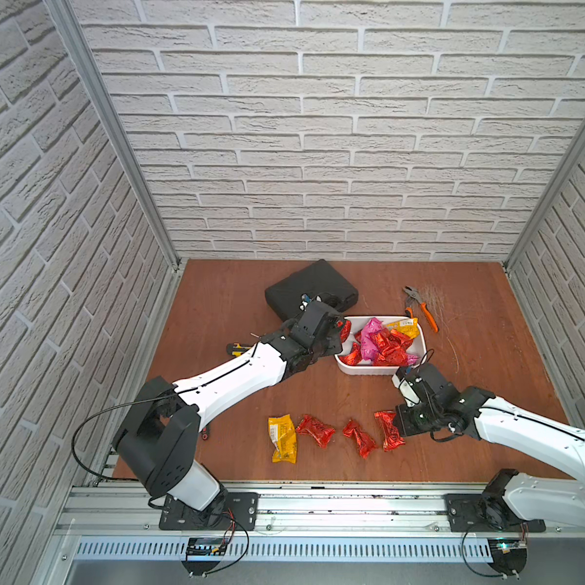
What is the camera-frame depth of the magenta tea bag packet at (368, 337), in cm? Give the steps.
Opposite edges: (363, 357), (374, 317)
Physical size ≈ 11.4 cm
Apparent size = √((374 - 363)² + (357 - 317)²) = 41 px
Focal length ≈ 350 px
Distance = focal length · physical size / apparent size = 350 · 11.4 / 41 = 97.3 cm
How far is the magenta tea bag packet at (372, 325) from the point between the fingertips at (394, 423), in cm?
26.3
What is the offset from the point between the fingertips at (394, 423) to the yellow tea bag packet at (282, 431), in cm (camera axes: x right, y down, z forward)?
-26.3, 0.4, -3.8
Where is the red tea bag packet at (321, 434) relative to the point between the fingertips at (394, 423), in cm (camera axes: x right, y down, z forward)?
-17.3, 1.7, -2.3
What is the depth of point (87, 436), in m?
0.830
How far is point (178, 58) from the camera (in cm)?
79.0
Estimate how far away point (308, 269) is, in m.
1.146
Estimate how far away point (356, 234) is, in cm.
118.4
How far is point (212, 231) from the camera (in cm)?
118.0
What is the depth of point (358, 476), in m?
0.807
